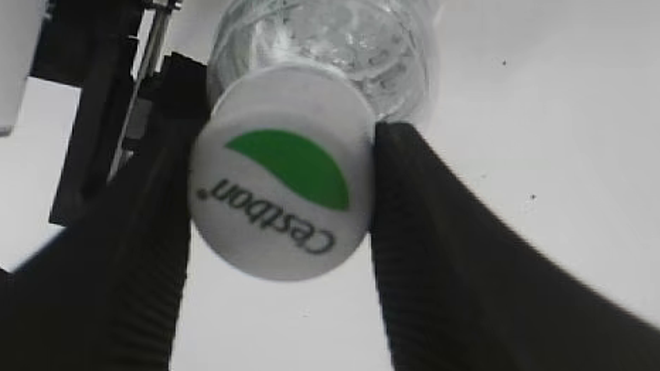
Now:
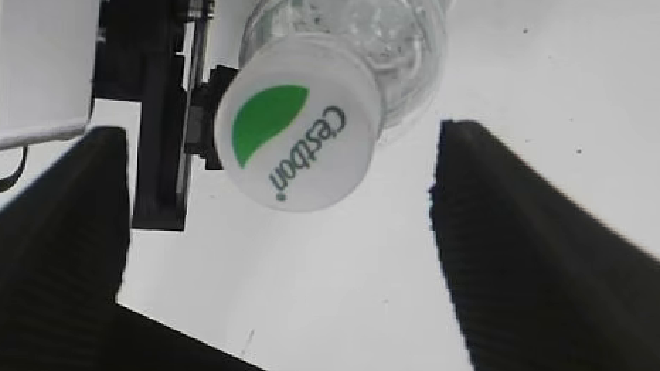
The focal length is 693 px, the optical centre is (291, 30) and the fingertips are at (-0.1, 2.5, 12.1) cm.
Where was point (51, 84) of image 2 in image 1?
out of view
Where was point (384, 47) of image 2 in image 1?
[370, 74]
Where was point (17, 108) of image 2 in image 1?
out of view
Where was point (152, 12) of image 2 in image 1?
out of view
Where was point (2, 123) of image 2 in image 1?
out of view
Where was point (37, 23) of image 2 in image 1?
out of view
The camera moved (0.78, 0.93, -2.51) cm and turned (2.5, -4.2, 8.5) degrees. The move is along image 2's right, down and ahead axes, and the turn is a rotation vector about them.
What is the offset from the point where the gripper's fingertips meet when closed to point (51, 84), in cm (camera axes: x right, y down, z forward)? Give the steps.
In image 1: out of view, so can't triangulate
Depth ~ 15.1 cm
Right of the camera = (x - centre x) * depth / focal length = (51 - 291) * 15.1 / 693 = -5.2 cm
Down from the camera = (y - centre y) * depth / focal length = (84 - 30) * 15.1 / 693 = 1.2 cm
From the fingertips = (right, down, depth) - fingertips = (-5.2, 1.2, 15.1) - (-0.1, 2.5, 12.1) = (-5.1, -1.3, 3.0) cm
Would closing now pinch that exact spot? no
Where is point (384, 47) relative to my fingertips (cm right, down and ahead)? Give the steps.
In image 1: (370, 74)
Lens distortion: small
Corrected for the turn = (370, 74) rotated by (-2.5, 4.2, -8.5) degrees = (430, 89)
Disparity in x = 430 - 384 = 46 px
Pixels from centre = 430 - 291 = 139 px
Depth = (focal length * move right - pixels from centre * move ahead) / disparity = (693 * 0.78 - 139 * (-2.51)) / 46 = (540.54 - (-348.89)) / 46 = 889.43 / 46 = 19.3 cm
Right of the camera = (x - centre x) * depth / focal length = (384 - 291) * 19.3 / 693 = 2.6 cm
Down from the camera = (y - centre y) * depth / focal length = (47 - 30) * 19.3 / 693 = 0.5 cm
From the fingertips = (right, down, depth) - fingertips = (2.6, 0.5, 19.3) - (-0.1, 2.5, 12.1) = (2.7, -2.0, 7.2) cm
Would closing now pinch that exact spot? no
